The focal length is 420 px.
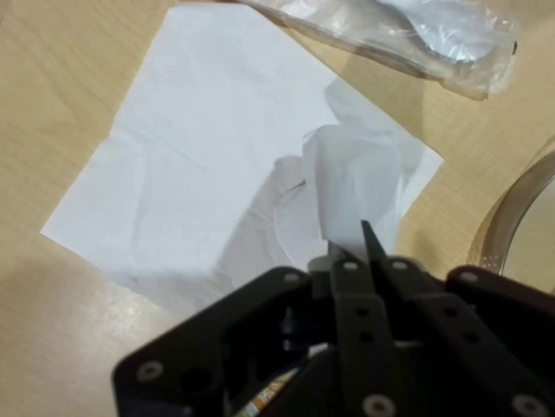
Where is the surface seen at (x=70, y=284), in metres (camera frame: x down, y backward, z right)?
(0.055, -0.311, -0.152)

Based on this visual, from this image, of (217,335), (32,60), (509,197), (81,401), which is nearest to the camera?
(217,335)

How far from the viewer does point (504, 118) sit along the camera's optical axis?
294 millimetres

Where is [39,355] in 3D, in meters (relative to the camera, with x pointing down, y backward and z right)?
(0.113, -0.324, -0.182)

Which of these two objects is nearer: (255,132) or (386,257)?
(386,257)

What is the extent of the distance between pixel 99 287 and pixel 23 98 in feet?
0.456

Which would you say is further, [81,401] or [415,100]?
[81,401]

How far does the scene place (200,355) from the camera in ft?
0.294

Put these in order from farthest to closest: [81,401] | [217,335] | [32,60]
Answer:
[81,401]
[32,60]
[217,335]

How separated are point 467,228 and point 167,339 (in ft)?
0.896

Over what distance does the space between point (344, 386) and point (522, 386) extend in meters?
0.031

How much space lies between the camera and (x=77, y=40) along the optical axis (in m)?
0.270

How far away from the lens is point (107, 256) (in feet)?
1.004

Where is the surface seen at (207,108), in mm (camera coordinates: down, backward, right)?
(-67, -283, -47)

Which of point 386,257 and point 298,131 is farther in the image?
point 298,131

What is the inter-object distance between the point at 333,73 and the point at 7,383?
338 millimetres

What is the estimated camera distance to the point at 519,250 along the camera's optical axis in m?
0.316

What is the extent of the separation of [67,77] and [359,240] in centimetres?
22.9

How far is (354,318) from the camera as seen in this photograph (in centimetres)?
9.6

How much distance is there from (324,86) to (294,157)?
5.1cm

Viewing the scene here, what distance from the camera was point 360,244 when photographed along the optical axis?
14.5 cm

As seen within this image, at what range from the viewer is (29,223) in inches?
11.73

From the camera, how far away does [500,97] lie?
0.290 metres
